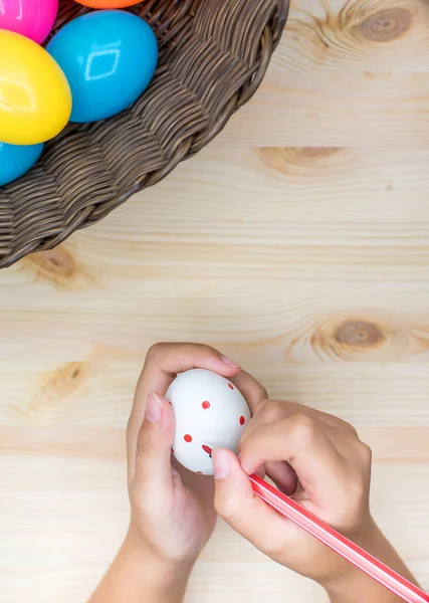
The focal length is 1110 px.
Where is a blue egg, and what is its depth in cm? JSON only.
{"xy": [104, 61], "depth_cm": 53.4}
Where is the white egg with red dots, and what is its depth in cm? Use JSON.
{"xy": [205, 417], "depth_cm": 49.8}
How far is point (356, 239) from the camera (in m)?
0.581
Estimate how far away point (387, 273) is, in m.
0.582
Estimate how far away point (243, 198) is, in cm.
58.0
